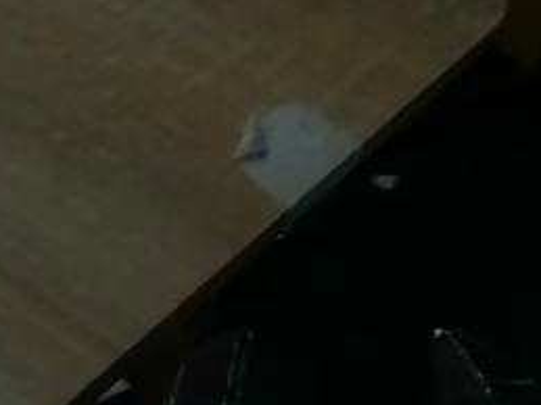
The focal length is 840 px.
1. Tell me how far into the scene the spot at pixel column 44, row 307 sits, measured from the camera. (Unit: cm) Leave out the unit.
24.9
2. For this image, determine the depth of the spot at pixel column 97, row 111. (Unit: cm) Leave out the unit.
31.1
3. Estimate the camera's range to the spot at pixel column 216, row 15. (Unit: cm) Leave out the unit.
35.4
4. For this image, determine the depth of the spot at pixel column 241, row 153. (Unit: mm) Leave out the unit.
296
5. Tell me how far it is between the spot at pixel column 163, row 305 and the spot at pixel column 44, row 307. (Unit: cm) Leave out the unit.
3.5
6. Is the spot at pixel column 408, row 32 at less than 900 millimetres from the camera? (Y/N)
Y
